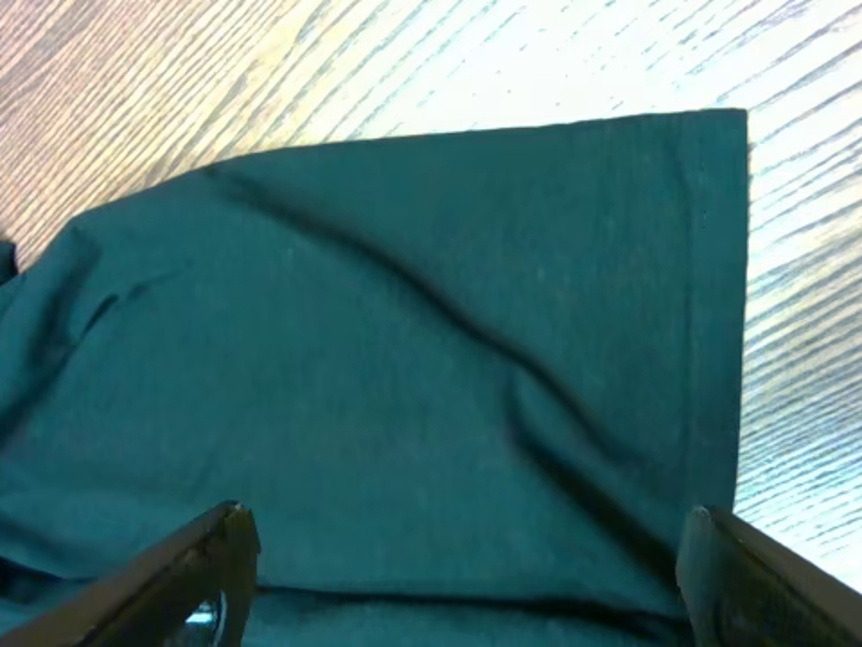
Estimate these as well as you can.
Which way, and how far, should the hand shift sideways to be centered on the fabric at pixel <387, 338>?
Left: 3.4 centimetres
In the direction the gripper is pointing, how far off is the fabric at pixel <387, 338>?
Roughly 14.5 centimetres
